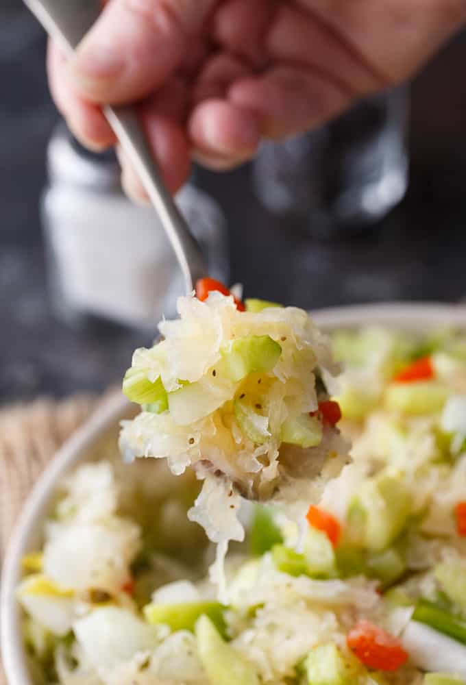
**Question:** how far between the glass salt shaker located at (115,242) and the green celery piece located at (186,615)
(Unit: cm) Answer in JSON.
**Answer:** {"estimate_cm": 21.7}

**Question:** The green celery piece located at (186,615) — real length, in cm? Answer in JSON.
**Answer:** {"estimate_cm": 1.9}

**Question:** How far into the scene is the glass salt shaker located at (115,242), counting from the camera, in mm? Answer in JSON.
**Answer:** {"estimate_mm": 543}

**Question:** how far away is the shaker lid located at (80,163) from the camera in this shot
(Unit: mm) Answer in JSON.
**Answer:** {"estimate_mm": 528}

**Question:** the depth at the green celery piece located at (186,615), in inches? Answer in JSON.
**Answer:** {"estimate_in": 13.9}

